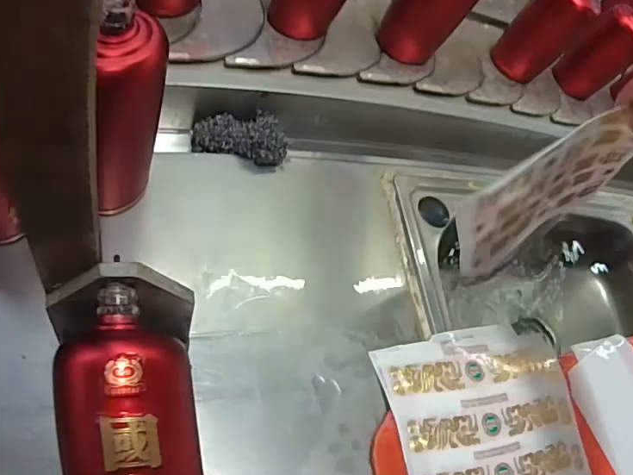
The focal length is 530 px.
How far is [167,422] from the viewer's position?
25.4cm

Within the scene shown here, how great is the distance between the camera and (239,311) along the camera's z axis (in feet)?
1.427

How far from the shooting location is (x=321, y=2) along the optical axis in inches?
21.27

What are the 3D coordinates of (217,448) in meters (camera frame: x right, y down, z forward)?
(-0.080, 0.153, 0.373)

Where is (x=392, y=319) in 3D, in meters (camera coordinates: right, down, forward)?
(0.069, 0.075, 0.477)

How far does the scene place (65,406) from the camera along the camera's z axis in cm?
25.3

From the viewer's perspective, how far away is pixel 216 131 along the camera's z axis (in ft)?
1.667

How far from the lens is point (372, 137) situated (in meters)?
0.597

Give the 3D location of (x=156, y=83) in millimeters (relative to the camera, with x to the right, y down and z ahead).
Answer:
(-118, -109, 356)

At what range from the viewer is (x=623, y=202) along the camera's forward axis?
698mm

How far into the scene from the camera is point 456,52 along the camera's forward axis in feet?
2.191

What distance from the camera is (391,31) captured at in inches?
23.30
